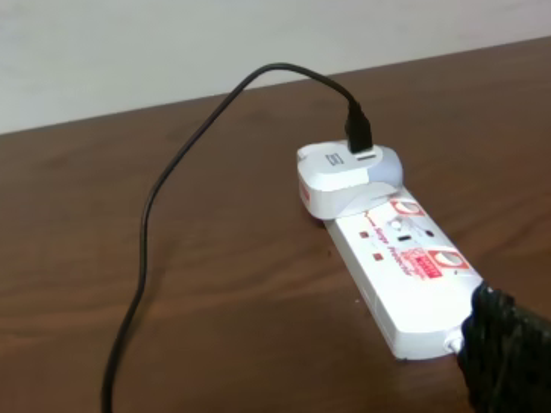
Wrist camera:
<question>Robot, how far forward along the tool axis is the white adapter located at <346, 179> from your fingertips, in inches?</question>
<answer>Depth-wise, along the approach, the white adapter located at <346, 179> lies in front of the fingers by 8.9 inches.</answer>
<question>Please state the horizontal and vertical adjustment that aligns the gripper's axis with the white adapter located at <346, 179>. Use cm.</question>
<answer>The in-plane displacement from the gripper axis to the white adapter located at <346, 179> amounts to 9.0 centimetres right and 7.0 centimetres down.</answer>
